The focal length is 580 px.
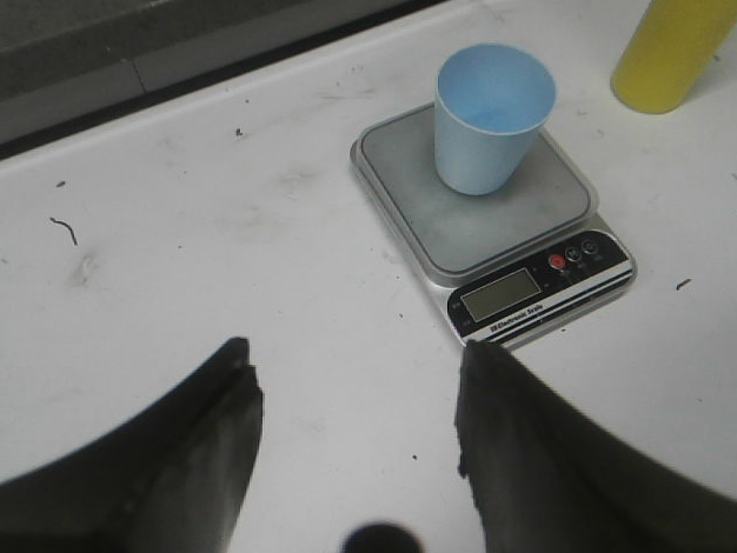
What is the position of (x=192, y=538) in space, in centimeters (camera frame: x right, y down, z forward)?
(-2.5, 3.7, 8.4)

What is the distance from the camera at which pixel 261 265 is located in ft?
1.426

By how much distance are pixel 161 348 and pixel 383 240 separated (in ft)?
0.584

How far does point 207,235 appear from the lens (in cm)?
44.5

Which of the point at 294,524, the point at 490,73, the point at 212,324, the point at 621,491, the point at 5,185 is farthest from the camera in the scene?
the point at 5,185

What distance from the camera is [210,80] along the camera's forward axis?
20.24 inches

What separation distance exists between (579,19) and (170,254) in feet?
1.470

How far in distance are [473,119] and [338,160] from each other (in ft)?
0.424

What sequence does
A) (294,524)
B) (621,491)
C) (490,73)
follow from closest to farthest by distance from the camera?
(621,491), (294,524), (490,73)

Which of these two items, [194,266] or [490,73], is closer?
[490,73]

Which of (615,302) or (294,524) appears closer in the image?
(294,524)

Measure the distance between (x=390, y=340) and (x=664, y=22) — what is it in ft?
1.028

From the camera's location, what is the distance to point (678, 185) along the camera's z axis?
0.475m

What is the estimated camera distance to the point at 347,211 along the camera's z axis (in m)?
0.458

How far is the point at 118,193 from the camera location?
1.507 ft

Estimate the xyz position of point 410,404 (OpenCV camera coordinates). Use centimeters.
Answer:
(2.8, 8.5, 39.0)

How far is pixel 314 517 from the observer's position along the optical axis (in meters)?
0.358

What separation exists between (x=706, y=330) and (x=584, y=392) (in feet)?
0.348

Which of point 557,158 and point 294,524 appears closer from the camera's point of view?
point 294,524

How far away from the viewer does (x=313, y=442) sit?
37.8 centimetres

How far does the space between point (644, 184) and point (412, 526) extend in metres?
0.324

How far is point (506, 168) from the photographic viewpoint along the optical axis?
38.9 cm

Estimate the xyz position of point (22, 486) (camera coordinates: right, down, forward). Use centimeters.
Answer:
(-3.9, 2.4, 6.7)
